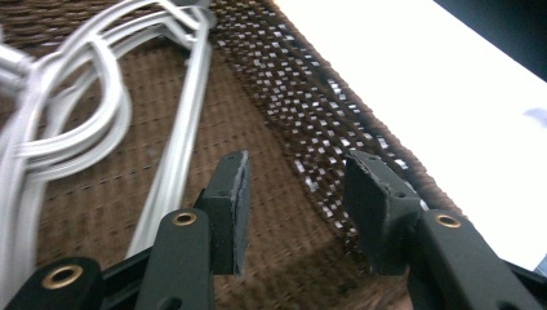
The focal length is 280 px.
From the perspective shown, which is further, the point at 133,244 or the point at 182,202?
the point at 182,202

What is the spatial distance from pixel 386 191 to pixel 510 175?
0.427m

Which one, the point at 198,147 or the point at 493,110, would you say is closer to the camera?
the point at 198,147

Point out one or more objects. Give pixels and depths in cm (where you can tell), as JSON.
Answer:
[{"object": "woven basket floor", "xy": [97, 207], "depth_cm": 22.8}, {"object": "hangers", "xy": [174, 160]}]

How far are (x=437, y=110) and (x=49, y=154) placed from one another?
480 millimetres

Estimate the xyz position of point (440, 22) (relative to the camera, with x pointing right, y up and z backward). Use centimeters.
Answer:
(38.2, 30.3, -63.6)

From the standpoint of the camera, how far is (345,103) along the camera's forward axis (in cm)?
20.8

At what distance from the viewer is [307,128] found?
258mm

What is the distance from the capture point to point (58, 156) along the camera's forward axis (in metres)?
0.183

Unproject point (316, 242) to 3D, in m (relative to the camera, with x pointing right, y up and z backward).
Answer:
(0.039, -0.078, -0.251)

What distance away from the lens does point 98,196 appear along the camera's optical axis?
23.3 centimetres

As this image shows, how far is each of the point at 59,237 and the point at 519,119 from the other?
0.644 meters

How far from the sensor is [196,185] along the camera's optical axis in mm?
258

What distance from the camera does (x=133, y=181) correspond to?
247 millimetres

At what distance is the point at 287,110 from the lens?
280 millimetres

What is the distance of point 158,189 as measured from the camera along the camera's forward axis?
230mm

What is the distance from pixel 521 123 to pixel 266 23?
472 millimetres

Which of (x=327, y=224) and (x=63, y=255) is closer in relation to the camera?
(x=63, y=255)
